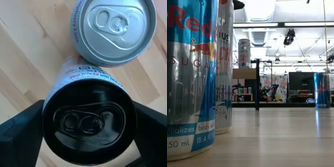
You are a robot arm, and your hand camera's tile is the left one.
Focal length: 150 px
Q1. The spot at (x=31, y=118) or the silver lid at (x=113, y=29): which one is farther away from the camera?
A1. the silver lid at (x=113, y=29)

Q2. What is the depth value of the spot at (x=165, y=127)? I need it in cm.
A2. Maybe 7 cm.

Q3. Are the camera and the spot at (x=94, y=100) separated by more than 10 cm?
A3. no

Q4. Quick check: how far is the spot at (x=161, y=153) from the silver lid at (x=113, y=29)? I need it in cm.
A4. The distance is about 8 cm.

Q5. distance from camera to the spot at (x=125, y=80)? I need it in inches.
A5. 10 in or so.

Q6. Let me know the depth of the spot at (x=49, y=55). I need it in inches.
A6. Around 9 in.

